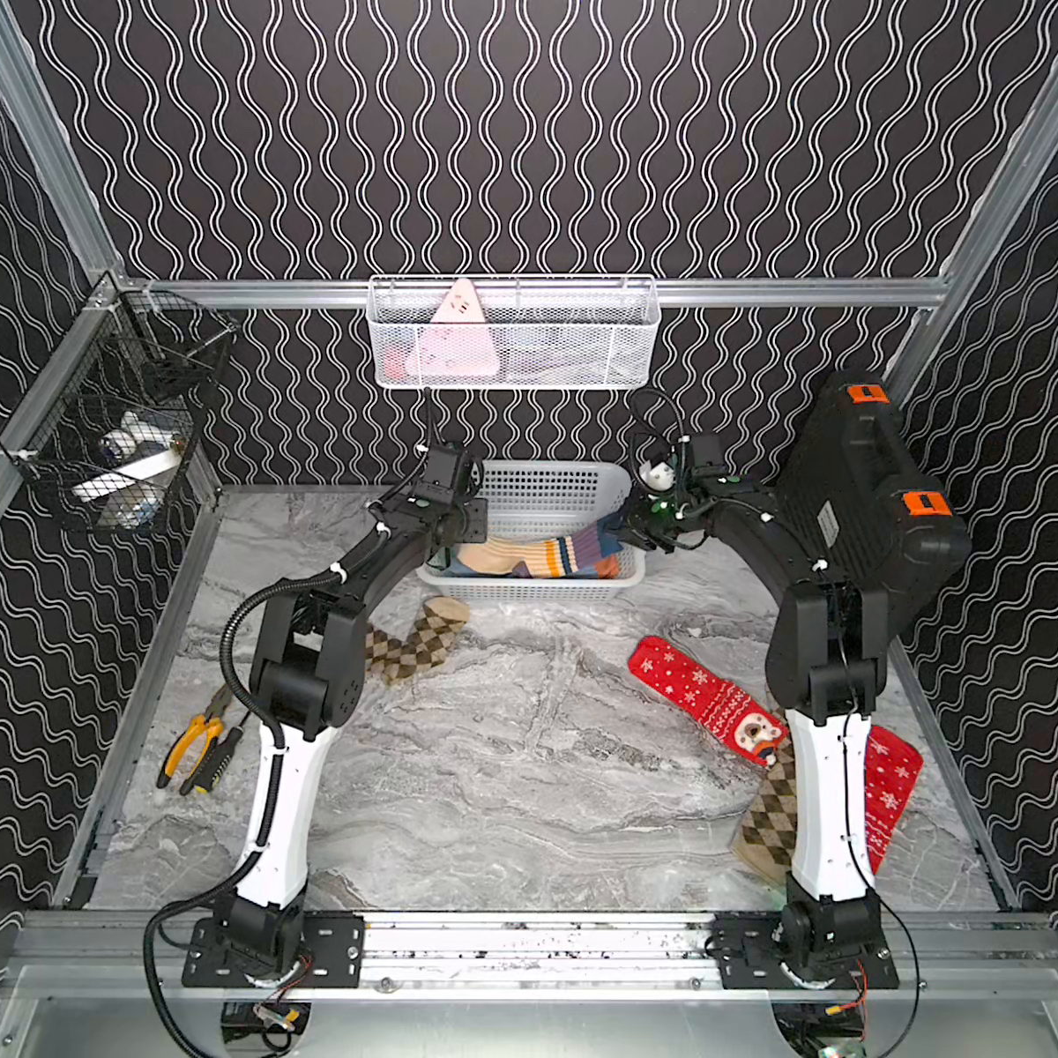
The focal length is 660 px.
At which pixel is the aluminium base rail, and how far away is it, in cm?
(437, 950), 77.2 cm
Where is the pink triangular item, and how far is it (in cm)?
(458, 341), 87.8 cm
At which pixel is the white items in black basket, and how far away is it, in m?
(131, 486), 0.744 m
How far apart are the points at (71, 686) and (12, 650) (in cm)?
13.2
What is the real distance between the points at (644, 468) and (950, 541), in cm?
40.0
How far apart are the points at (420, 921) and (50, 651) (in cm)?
56.6
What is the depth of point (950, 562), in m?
0.799
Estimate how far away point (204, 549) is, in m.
1.156
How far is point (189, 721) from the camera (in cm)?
92.5
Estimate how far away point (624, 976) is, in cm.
75.3
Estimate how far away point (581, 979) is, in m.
0.751
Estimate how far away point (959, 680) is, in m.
0.930
